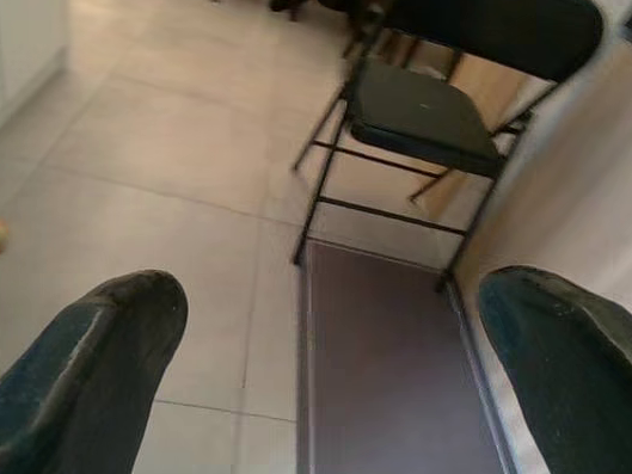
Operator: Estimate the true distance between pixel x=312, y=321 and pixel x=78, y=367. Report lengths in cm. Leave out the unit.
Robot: 103.0
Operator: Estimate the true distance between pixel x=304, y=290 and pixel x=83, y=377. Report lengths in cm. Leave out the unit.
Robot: 108.2
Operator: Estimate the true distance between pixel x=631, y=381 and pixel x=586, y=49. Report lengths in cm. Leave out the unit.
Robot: 104.8
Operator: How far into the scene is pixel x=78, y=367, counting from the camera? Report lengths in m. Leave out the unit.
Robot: 0.064
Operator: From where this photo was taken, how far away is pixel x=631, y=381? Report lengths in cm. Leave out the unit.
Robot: 6.5
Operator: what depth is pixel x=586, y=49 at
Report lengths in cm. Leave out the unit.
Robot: 92.5
